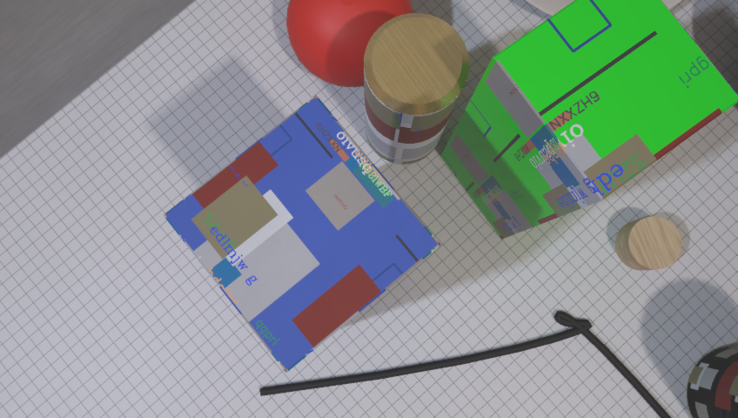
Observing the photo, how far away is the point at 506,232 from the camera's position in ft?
1.363

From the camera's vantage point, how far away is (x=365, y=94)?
346 millimetres

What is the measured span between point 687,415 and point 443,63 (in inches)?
11.56

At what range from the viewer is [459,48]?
316 mm

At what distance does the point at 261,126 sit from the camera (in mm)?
449

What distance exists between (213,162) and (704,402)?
357mm

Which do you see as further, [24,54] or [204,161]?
[24,54]

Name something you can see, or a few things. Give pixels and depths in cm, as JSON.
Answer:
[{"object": "cylinder", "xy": [648, 244], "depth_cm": 41.5}, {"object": "can", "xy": [412, 85], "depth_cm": 31.4}]

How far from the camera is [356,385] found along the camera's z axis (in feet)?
1.398

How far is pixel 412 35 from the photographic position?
12.49 inches

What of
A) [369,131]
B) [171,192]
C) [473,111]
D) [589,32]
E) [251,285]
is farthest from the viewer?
[171,192]

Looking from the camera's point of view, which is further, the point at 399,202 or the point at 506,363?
the point at 506,363

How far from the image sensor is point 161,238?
1.440 feet

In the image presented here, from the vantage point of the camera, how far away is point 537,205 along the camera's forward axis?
324 millimetres

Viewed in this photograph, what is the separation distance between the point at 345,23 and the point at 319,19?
0.052 ft

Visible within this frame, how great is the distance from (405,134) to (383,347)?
153 millimetres

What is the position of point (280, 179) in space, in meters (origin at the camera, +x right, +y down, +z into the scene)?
(-0.032, -0.011, 0.234)

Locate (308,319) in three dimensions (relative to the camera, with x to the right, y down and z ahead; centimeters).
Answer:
(-2.2, 3.9, 22.7)
